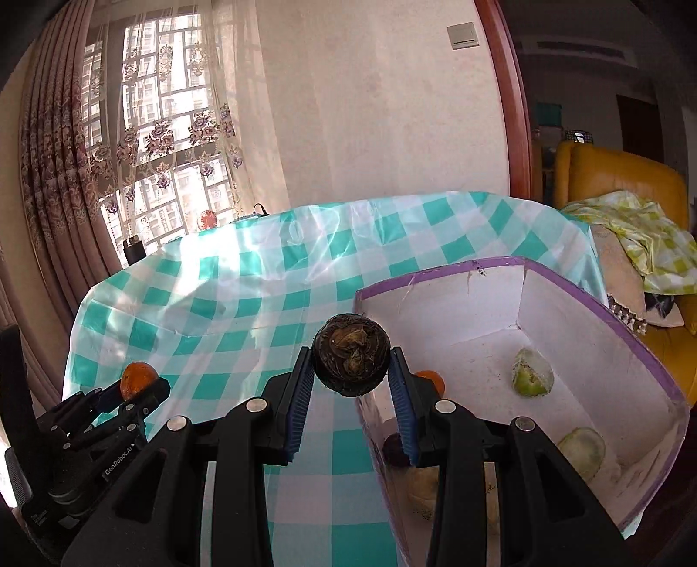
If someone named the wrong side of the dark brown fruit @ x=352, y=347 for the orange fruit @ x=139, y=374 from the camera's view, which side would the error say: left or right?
right
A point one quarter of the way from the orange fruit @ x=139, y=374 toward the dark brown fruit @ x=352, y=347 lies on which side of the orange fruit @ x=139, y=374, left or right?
right
